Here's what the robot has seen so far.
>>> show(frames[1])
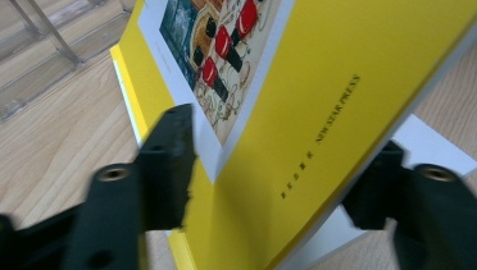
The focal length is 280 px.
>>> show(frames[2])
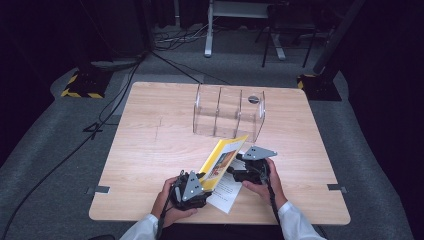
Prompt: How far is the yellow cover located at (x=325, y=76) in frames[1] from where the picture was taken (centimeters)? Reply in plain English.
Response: It's roughly 7.1 centimetres from the lens.

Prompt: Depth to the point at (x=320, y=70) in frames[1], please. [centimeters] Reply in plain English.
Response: Somewhere near 7.2 centimetres.

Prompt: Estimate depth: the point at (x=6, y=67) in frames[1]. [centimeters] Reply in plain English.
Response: Estimated at 27.5 centimetres.

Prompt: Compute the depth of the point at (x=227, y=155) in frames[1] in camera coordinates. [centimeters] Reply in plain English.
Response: 10.5 centimetres or so.

